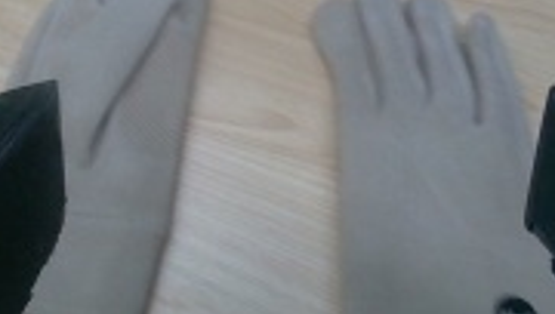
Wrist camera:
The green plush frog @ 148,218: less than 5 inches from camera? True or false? I don't see the green plush frog anywhere in the frame.
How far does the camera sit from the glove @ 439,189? From the lens, the glove @ 439,189 is about 10.4 inches away.
